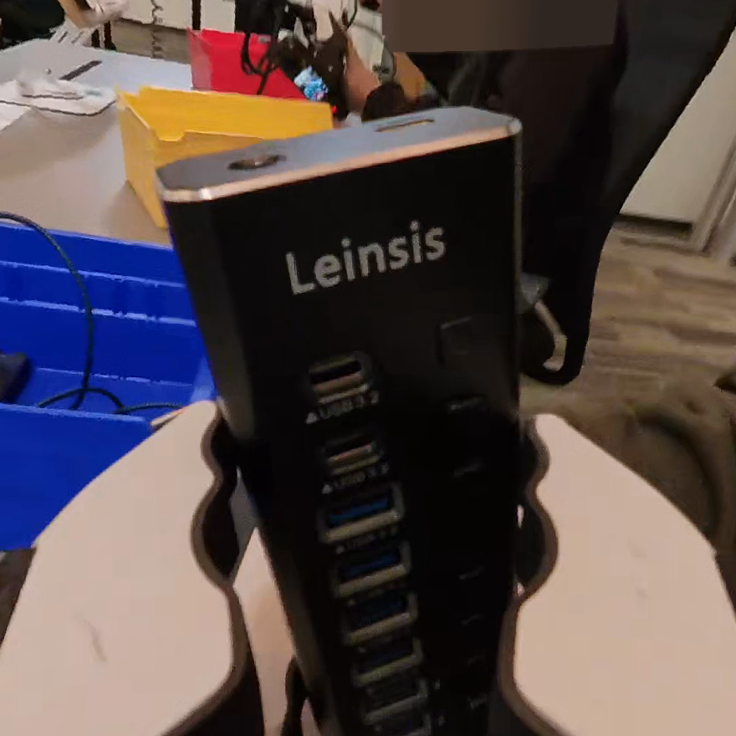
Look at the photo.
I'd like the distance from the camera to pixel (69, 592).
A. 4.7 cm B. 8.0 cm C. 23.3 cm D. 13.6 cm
B

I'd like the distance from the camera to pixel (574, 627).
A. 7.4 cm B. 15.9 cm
A

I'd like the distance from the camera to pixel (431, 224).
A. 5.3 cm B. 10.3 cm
B

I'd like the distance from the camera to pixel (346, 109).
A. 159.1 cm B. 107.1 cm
B

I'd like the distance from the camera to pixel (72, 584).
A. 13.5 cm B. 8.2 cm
B

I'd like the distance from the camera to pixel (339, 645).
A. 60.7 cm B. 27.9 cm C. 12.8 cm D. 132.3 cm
C

